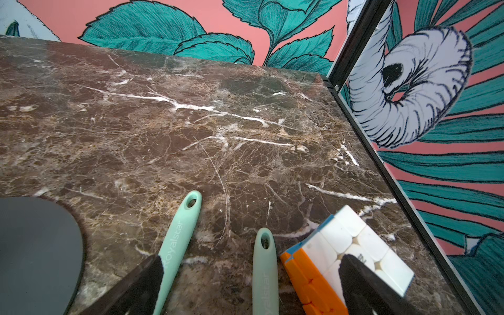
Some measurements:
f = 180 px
Point the gripper at the green utensil handle at (264,269): going by the camera picture, up or down?
A. up
B. down
Answer:
B. down
Is the green utensil handle at (264,269) positioned to the left or right of the gripper in this frame?
A. left
B. right
Answer:
B. right
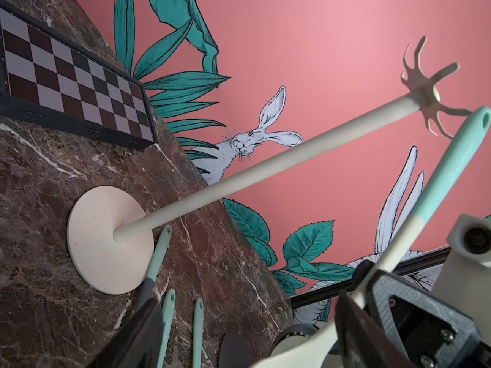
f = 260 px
Point the gripper at the checkerboard tile at (54,77): going by the camera picture, up or down?
A. up
B. down
Answer:
A. up
Is the checkerboard tile at (54,77) positioned to the left or right of the gripper in this frame?
A. right
B. left
Answer:
B. left
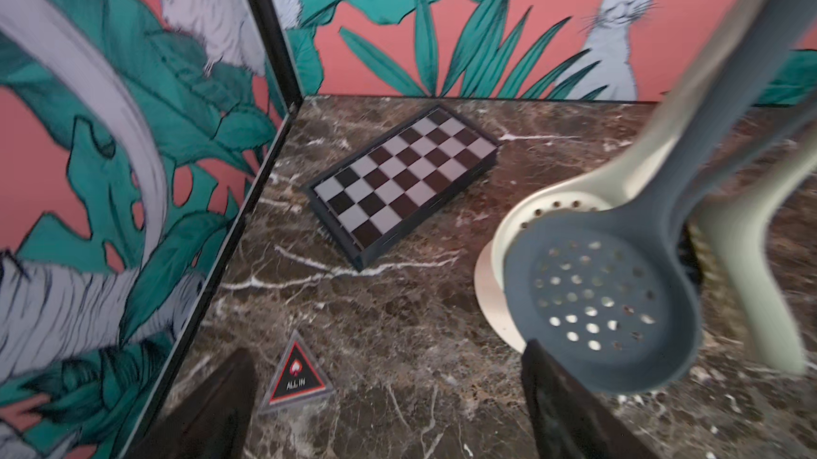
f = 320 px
Point the gripper at the small triangular badge at (300,383): going by the camera picture, up or down?
A. down
B. up
Answer:
A. down
Is the chessboard at (373,197) positioned to the left or right of the gripper in this frame?
A. left
B. right
Answer:
A. left
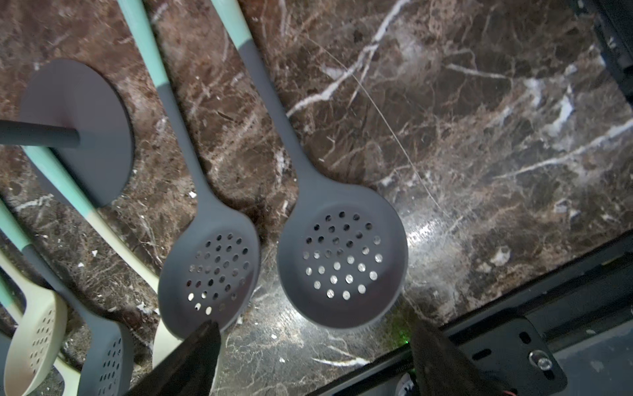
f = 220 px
Is the cream-to-mint handle at (69,190) positioned to the left or right of the gripper in this frame?
A. right
B. left
Answer:
B. left
